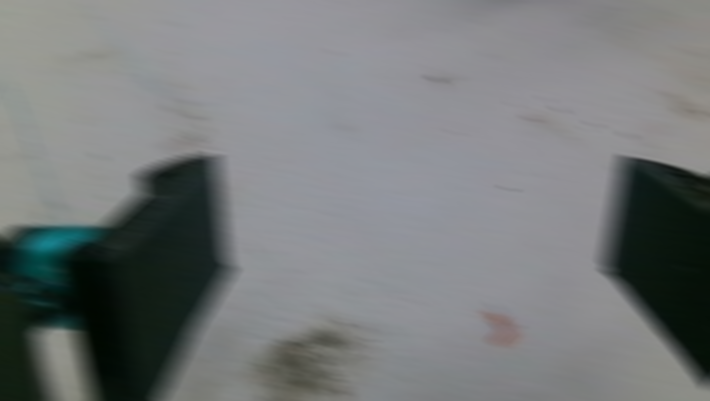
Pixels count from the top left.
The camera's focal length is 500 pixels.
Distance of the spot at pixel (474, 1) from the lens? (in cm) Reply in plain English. The image puts the spot at pixel (474, 1) at a depth of 31.7 centimeters.
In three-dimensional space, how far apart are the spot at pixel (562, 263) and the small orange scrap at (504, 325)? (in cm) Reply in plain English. A string stretched from the spot at pixel (562, 263) to the small orange scrap at (504, 325) would measure 3.3 centimeters.
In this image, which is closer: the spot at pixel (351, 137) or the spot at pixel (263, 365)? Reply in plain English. Between the spot at pixel (351, 137) and the spot at pixel (263, 365), the lens is nearest to the spot at pixel (263, 365).
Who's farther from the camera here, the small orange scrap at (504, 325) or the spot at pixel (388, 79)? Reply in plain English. For the small orange scrap at (504, 325) versus the spot at pixel (388, 79), the deeper object is the spot at pixel (388, 79).
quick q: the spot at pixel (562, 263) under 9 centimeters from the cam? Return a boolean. False
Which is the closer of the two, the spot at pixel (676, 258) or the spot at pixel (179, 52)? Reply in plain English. Of the two, the spot at pixel (676, 258) and the spot at pixel (179, 52), the one nearest the camera is the spot at pixel (676, 258).
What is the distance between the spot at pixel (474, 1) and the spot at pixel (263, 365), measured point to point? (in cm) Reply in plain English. The distance from the spot at pixel (474, 1) to the spot at pixel (263, 365) is 27.2 centimeters.
